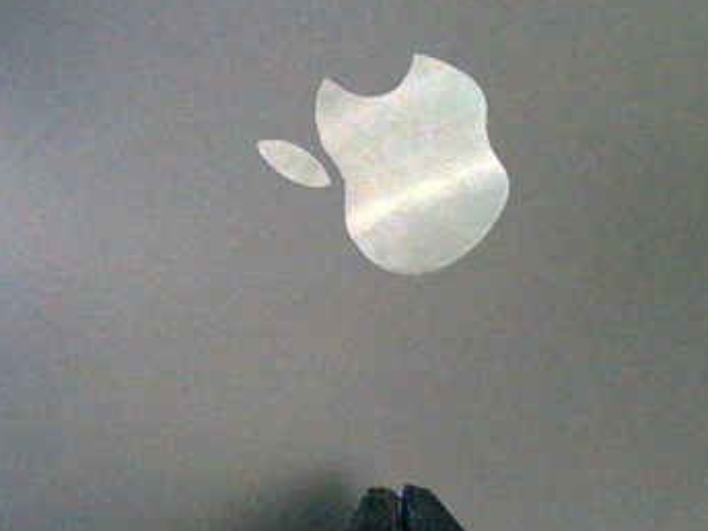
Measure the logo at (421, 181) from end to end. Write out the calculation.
Real size ≈ 2.7 cm
Endpoints: (394, 88), (445, 264)
Apparent size = √((445 − 394)² + (264 − 88)²) = 183 px
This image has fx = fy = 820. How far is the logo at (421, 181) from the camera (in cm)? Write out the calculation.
Distance = focal length × real size ÷ apparent size = 820 × 2.7 ÷ 183 = 12.1 cm
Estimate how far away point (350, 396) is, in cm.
11.0
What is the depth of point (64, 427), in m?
0.094
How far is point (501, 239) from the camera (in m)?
0.127
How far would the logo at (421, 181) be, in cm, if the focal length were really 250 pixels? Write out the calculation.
Distance = focal length × real size ÷ apparent size = 250 × 2.7 ÷ 183 = 3.7 cm
